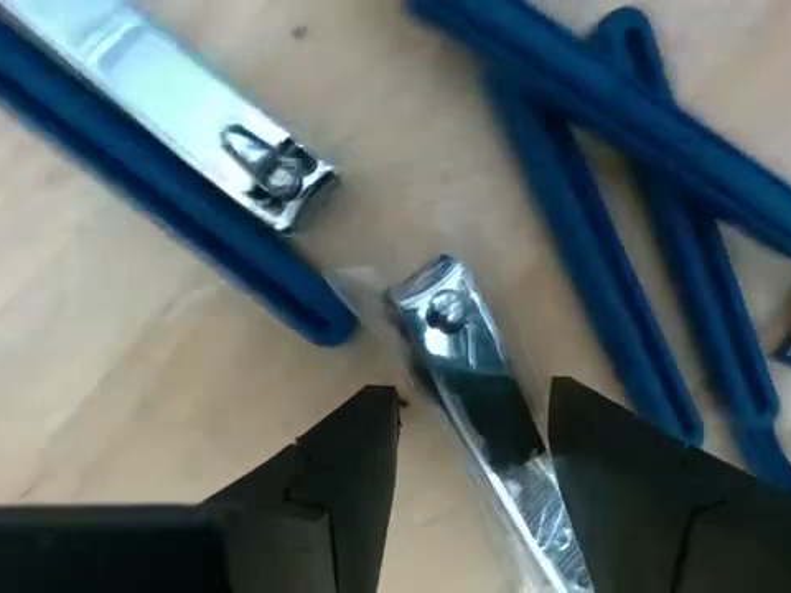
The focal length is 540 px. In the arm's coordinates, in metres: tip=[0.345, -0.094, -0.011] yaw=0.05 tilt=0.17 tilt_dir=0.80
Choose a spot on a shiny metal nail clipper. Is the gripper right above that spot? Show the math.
Shiny metal nail clipper: at (467, 371)
Where the gripper would land: (467, 394)
Offset right in the image ≈ -0.003 m
Offset up in the image ≈ 0.009 m
Image right, in the arm's axes = (cos(yaw), sin(yaw)) = (cos(0.05), sin(0.05)) = (0.999, 0.050)
Image up, in the arm's axes = (-sin(yaw), cos(yaw)) = (-0.050, 0.999)
Move = offset right · image right + offset up · image up = -0.003 · (0.999, 0.050) + 0.009 · (-0.050, 0.999) = (-0.003, 0.009) m
New position = tip + move = (0.345, -0.094) + (-0.003, 0.009) = (0.342, -0.085) m
Length of the move = √((-0.003)² + 0.009²) = 0.009 m
Lined up (within 0.02 m)? 0.009 < 0.02, so yes
